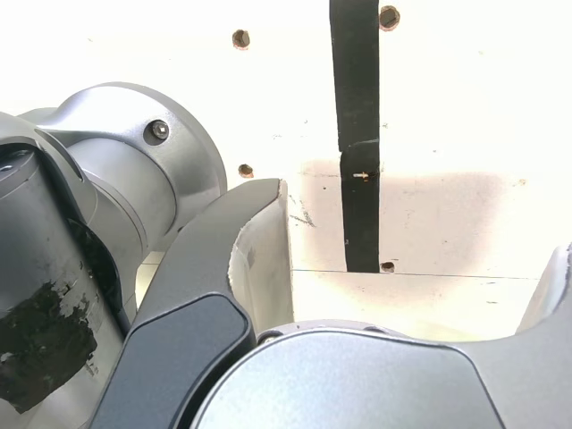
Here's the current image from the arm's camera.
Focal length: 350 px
Q1. I'd like to know how much farther the surface at (305, 267) is than the surface at (87, 195) from where the camera is.
1: 172 millimetres
2: 97 millimetres
3: 31 millimetres
4: 55 millimetres
A1. 2: 97 millimetres

Q2. What's the distance to the surface at (206, 356) from the camera position?
1: 33 millimetres
2: 18 millimetres
3: 62 millimetres
A2. 3: 62 millimetres

Q3. What distance is the surface at (351, 49) from the camera at?
1: 31 millimetres
2: 151 millimetres
3: 69 millimetres
A3. 2: 151 millimetres

Q4. Is the surface at (96, 268) in front of the surface at (334, 246), as seen from the camera?
1: Yes
2: No
A4. 1: Yes

